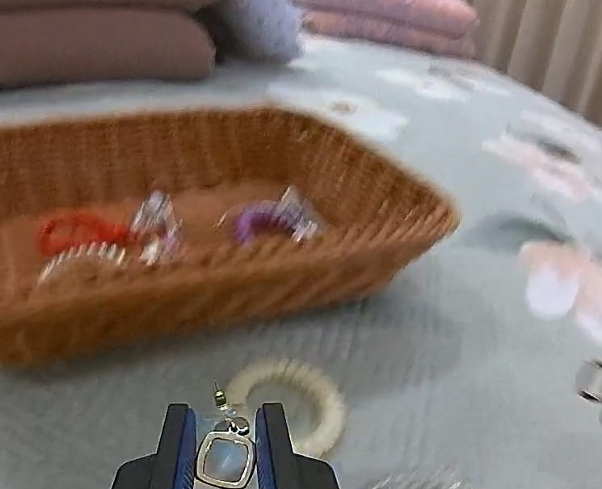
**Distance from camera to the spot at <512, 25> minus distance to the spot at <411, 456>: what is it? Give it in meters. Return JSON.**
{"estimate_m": 1.707}

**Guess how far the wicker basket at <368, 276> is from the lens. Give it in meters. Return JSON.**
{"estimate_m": 0.272}

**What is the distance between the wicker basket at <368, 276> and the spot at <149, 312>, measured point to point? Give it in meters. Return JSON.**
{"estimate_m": 0.123}

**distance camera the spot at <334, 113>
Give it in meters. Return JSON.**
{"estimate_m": 0.634}

